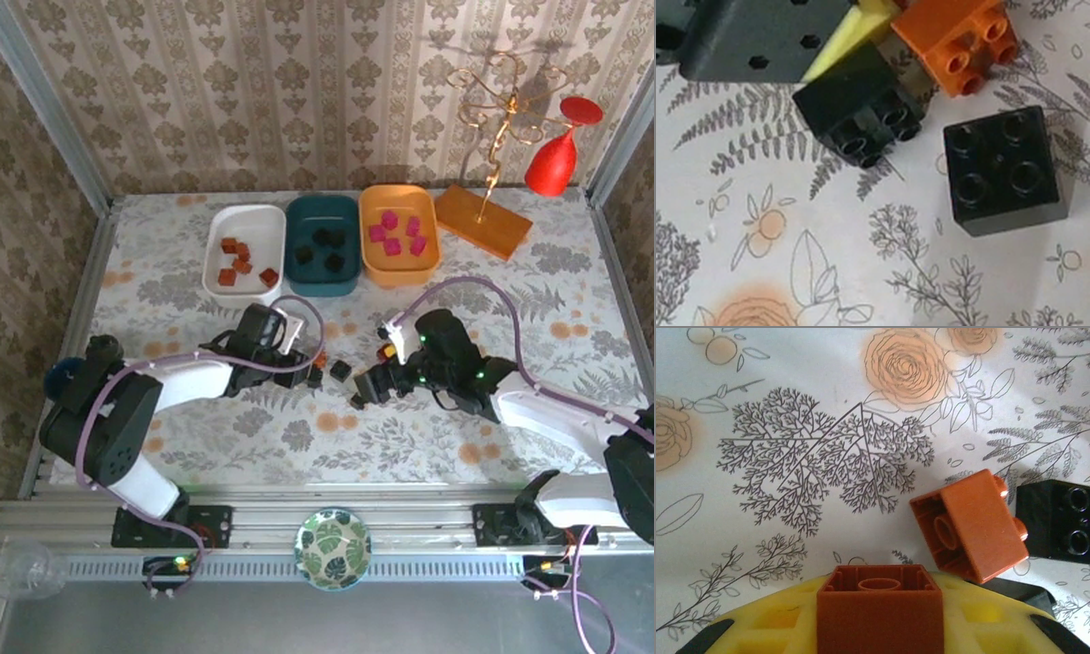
camera-to-point at [1074, 85] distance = 8.2 in
3D dist the point at [721, 157] to the point at [1019, 190] = 4.9 in
the point at [1019, 190] observed depth = 7.1 in
point-to-point distance the point at [914, 236]–the point at [1074, 85] = 2.9 in
est. distance the point at [844, 69] to the point at [1002, 13] = 2.1 in
